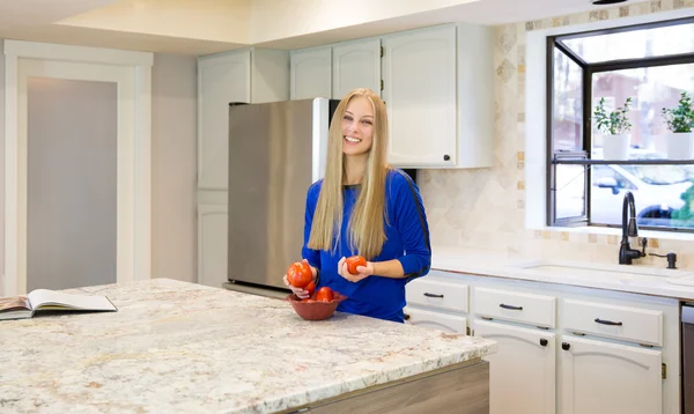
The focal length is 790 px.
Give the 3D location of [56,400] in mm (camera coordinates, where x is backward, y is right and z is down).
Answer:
(-1521, -558, 372)

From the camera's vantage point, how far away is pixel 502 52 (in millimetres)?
4141

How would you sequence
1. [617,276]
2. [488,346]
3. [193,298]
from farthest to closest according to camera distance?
[617,276] > [193,298] > [488,346]

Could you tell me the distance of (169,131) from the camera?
5234 mm

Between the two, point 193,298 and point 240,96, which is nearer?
point 193,298

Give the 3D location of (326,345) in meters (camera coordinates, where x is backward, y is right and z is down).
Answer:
(-1.99, -0.05, 0.35)

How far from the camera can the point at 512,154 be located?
412cm

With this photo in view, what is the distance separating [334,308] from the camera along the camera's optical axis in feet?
7.56

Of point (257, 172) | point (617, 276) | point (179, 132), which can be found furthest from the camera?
point (179, 132)

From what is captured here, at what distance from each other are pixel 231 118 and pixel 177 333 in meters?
2.59

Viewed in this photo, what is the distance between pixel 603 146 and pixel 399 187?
1980 millimetres

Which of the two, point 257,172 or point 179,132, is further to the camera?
point 179,132

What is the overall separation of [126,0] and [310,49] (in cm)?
109

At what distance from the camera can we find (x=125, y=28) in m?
4.24

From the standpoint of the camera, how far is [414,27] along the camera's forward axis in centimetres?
406

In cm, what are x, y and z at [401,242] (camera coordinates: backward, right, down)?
(-244, 17, 11)

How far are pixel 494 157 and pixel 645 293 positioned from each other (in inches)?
55.2

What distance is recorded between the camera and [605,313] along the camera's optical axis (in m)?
3.09

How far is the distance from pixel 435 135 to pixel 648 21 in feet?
3.71

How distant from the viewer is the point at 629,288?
3.01 m

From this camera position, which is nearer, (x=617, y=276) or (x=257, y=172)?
(x=617, y=276)

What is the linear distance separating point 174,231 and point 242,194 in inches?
37.8

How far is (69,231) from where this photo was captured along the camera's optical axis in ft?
16.2
